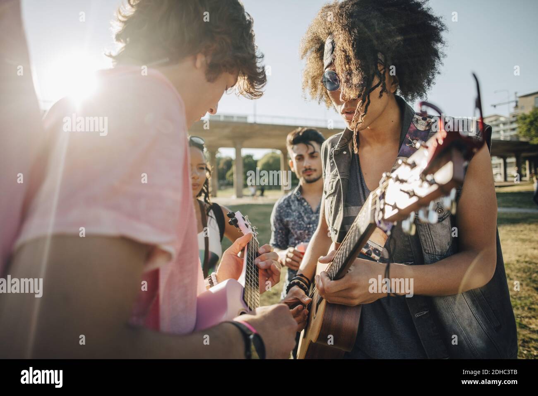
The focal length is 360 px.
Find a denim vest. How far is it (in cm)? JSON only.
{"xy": [437, 243], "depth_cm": 85.9}
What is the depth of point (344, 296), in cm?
86.5
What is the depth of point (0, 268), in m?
0.44
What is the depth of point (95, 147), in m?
0.44
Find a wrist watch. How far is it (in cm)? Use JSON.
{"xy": [250, 340], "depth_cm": 57.1}
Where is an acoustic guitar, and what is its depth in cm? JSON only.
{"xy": [381, 216], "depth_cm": 69.5}
